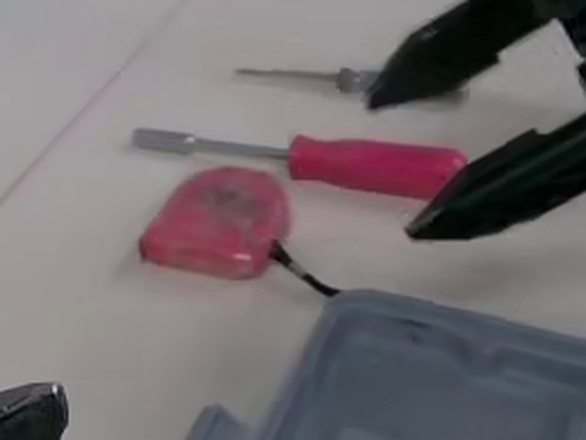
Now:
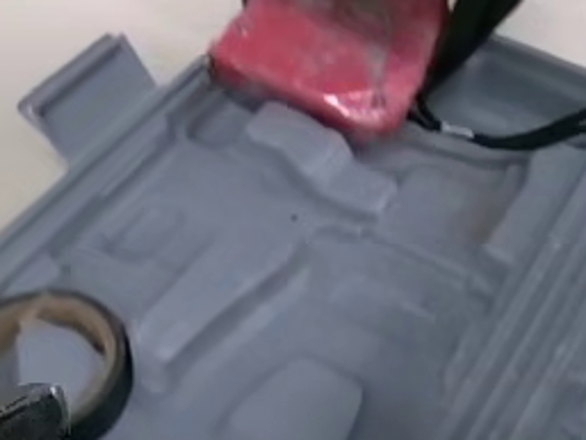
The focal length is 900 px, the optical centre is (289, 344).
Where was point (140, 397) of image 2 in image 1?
out of view
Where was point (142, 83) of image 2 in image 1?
[241, 435]
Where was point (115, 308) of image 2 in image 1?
out of view
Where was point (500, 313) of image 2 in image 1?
out of view
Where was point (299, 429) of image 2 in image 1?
out of view
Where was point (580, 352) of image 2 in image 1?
out of view
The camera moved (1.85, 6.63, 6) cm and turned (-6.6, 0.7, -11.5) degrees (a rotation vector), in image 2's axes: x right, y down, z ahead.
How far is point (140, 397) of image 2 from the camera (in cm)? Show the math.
Match in image 1: out of view, so can't triangulate
Depth ~ 20.8 cm
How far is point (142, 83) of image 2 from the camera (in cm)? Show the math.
Match in image 1: (241, 435)
Lens distortion: small
Corrected for the turn = (241, 435) rotated by (6.6, -0.7, 11.5) degrees = (223, 319)
Disparity in y = 319 - 83 = 236 px
Pixels from centre = 319 - 344 = -25 px
Depth = (focal length * move down - pixels from centre * move ahead) / disparity = (900 * 6.63 - (-25) * 6) / 236 = (5967 - (-150)) / 236 = 6117 / 236 = 25.9 cm
